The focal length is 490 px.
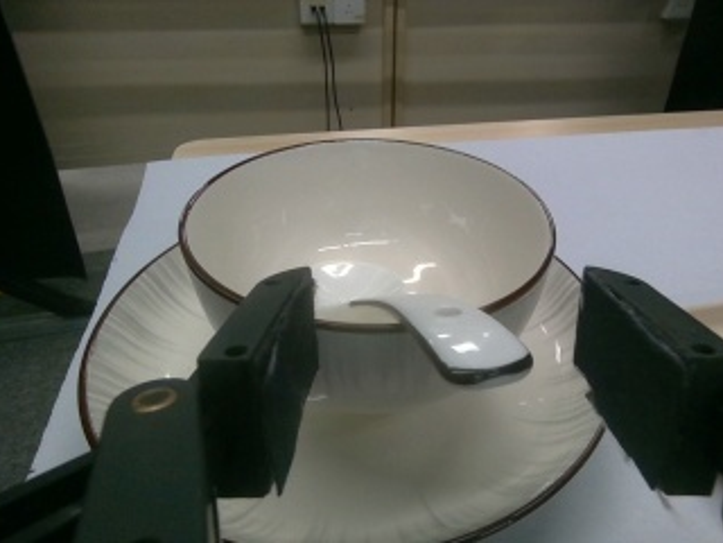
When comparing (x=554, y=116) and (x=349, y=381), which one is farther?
(x=554, y=116)

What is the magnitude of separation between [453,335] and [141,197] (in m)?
0.286

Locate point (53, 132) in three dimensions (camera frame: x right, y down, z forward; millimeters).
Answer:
(-758, -344, 1268)

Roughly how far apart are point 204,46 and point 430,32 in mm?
589

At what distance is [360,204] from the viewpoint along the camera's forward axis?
202 mm

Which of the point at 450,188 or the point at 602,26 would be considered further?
the point at 602,26

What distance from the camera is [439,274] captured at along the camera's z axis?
19.2cm

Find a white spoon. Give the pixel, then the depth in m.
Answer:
(453,340), 0.091 m

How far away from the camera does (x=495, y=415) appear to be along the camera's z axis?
0.169 meters

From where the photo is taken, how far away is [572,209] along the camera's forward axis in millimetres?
303

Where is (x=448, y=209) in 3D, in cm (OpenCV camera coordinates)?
(3.5, -2.5, 19.3)

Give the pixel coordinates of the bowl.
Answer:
(373, 213)

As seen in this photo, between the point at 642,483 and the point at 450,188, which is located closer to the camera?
the point at 642,483

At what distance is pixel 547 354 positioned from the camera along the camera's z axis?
0.594 ft

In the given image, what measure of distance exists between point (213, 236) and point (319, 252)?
4.8cm

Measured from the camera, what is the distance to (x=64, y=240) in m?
1.128

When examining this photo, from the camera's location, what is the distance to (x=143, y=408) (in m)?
0.066

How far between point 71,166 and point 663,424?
1512mm

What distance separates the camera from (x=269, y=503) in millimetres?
149
